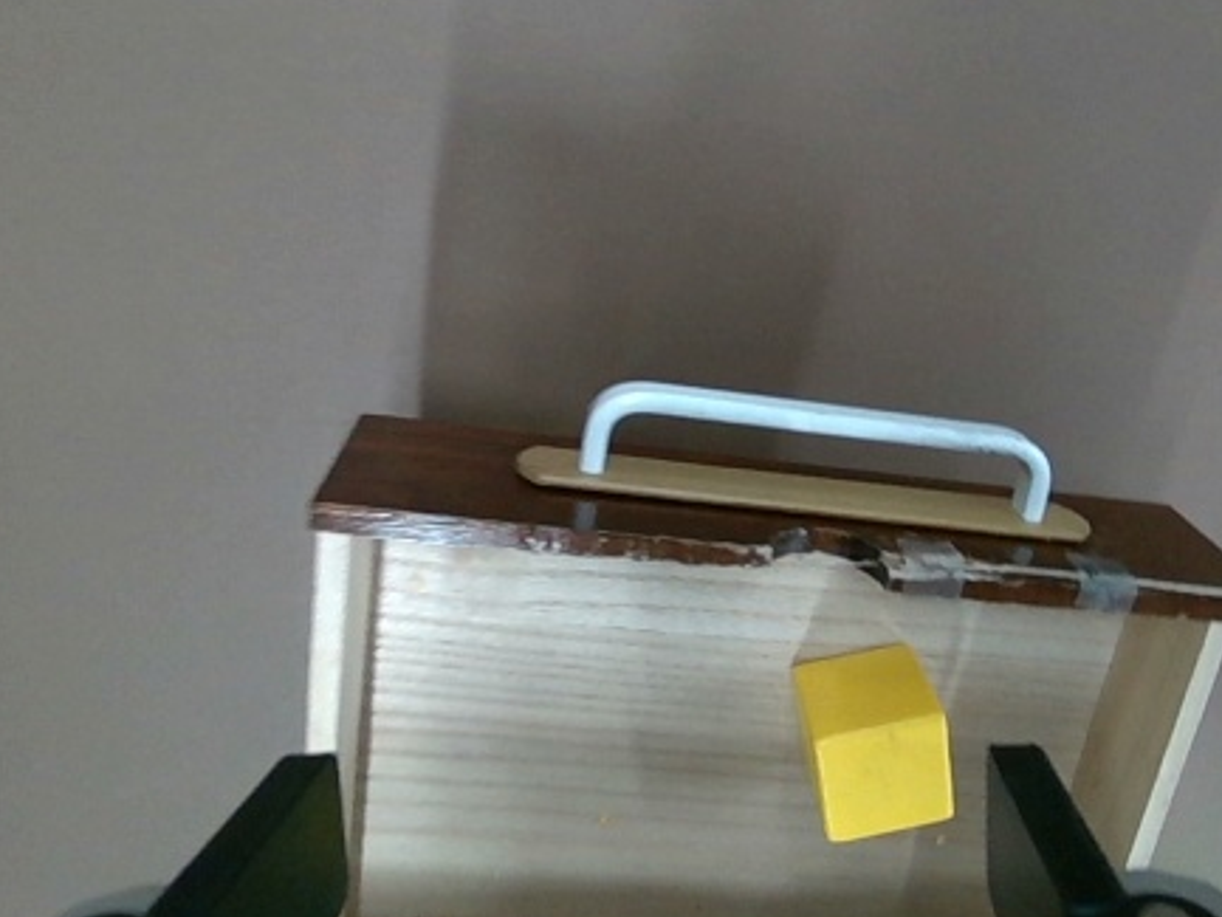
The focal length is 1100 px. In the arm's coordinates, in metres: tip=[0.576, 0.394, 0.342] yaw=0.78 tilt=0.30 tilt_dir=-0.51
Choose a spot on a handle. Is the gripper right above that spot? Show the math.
Handle: pixel (636, 396)
Where the gripper would land: (638, 202)
Gap right in the image ≈ -0.004 m
Gap up in the image ≈ -0.030 m
Image right, in the arm's axes = (cos(yaw), sin(yaw)) = (cos(0.78), sin(0.78)) = (0.711, 0.703)
Image up, in the arm's axes = (-sin(yaw), cos(yaw)) = (-0.703, 0.711)
Move = gap right · image right + gap up · image up = -0.004 · (0.711, 0.703) + (-0.030) · (-0.703, 0.711) = (0.018, -0.024) m
New position = tip + move = (0.576, 0.394) + (0.018, -0.024) = (0.594, 0.370) m
Distance to move = √(0.018² + (-0.024)²) = 0.030 m
Lined up (within 0.02 m)? 0.030 ≥ 0.02, so no
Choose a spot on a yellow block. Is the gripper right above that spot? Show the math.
Yellow block: pixel (876, 720)
Where the gripper would land: (638, 202)
Gap right in the image ≈ 0.076 m
Gap up in the image ≈ -0.154 m
Image right, in the arm's axes = (cos(yaw), sin(yaw)) = (cos(0.78), sin(0.78)) = (0.711, 0.703)
Image up, in the arm's axes = (-sin(yaw), cos(yaw)) = (-0.703, 0.711)
Move = gap right · image right + gap up · image up = 0.076 · (0.711, 0.703) + (-0.154) · (-0.703, 0.711) = (0.162, -0.056) m
New position = tip + move = (0.576, 0.394) + (0.162, -0.056) = (0.738, 0.338) m
Distance to move = √(0.162² + (-0.056)²) = 0.171 m
Lined up (within 0.02 m)? 0.171 ≥ 0.02, so no
